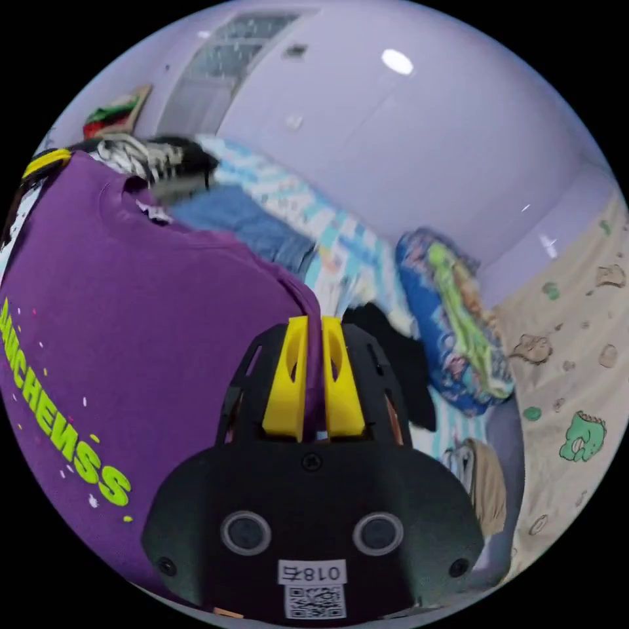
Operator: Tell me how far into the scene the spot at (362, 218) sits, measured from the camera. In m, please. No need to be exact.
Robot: Roughly 1.02 metres.
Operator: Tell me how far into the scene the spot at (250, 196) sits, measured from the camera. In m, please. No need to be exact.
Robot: Roughly 0.44 metres.
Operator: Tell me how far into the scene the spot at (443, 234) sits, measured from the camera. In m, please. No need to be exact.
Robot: Roughly 0.93 metres.
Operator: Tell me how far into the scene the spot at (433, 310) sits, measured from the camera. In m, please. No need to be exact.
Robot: Roughly 0.59 metres.
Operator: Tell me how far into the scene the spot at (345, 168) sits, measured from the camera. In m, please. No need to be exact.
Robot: Roughly 0.85 metres.
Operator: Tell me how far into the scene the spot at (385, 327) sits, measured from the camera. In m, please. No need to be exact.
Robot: Roughly 0.38 metres.
